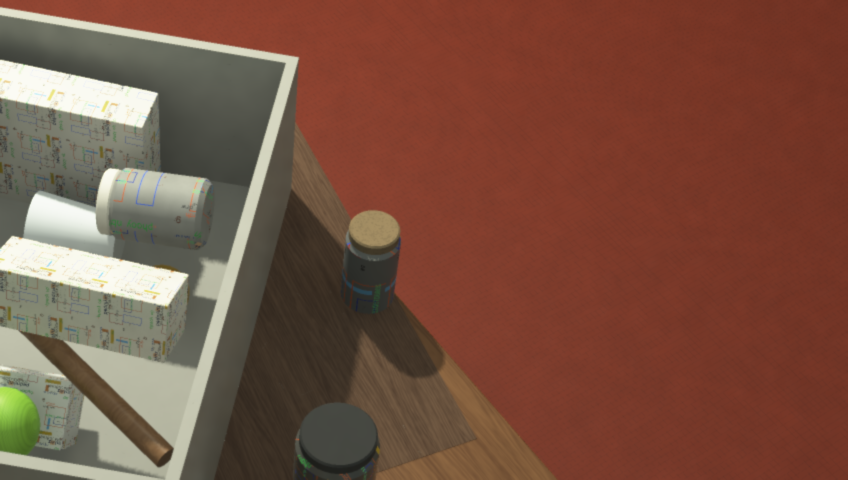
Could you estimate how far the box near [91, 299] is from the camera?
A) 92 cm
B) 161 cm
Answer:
B
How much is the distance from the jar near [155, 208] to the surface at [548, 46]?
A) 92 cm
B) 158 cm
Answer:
B
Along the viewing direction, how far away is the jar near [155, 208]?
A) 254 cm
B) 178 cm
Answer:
B
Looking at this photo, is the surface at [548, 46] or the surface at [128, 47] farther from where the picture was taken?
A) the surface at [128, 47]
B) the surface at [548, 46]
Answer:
B
